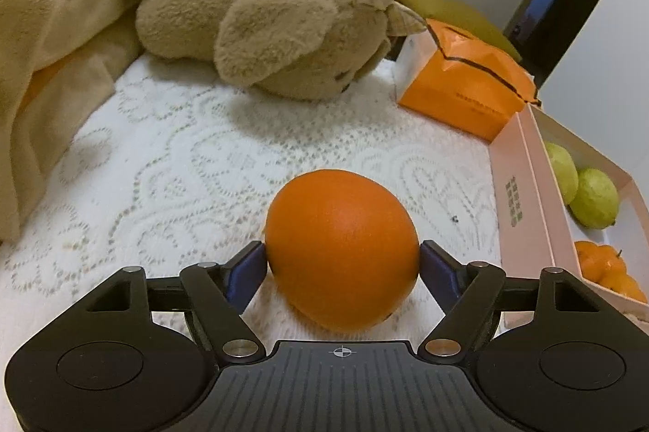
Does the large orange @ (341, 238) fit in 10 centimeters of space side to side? Yes
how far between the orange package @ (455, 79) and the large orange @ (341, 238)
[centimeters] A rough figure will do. Around 23 centimeters.
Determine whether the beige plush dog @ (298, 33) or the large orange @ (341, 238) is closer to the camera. It's the large orange.
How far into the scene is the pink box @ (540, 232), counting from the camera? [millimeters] 201 millimeters from the camera.
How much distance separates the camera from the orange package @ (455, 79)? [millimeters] Estimated at 297 millimeters.
